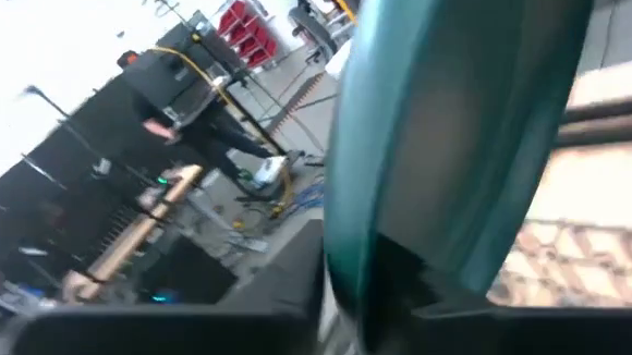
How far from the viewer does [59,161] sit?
2.349 metres

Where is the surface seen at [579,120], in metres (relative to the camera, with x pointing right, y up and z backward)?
(0.420, 0.092, -0.565)

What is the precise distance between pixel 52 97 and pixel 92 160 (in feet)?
1.951

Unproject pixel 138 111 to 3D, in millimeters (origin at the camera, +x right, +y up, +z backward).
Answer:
(-1416, 528, -2774)

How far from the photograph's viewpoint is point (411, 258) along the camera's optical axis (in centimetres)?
7.7

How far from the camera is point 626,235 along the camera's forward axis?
0.412m

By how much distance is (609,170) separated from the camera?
48.2 centimetres

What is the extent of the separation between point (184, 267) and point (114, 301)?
43.1 centimetres

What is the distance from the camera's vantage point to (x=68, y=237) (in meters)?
1.879

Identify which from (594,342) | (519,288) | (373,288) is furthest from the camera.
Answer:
(519,288)

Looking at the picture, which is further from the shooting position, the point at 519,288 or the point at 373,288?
the point at 519,288

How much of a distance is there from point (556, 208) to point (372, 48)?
1.765 feet

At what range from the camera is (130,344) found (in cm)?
3.5

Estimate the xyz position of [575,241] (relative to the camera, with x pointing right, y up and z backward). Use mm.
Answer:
(324, -79, -443)

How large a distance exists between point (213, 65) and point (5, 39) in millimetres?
1440

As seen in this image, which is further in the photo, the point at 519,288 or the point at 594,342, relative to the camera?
the point at 519,288

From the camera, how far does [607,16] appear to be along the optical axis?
6.294 feet

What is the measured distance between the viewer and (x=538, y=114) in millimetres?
184

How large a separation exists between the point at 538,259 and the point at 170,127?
2871mm

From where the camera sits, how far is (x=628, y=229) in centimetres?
41.6

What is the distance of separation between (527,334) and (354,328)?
5.1 cm

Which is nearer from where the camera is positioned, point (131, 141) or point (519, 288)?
point (519, 288)

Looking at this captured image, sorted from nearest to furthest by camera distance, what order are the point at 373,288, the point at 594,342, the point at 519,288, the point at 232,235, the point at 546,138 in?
the point at 594,342, the point at 373,288, the point at 546,138, the point at 519,288, the point at 232,235
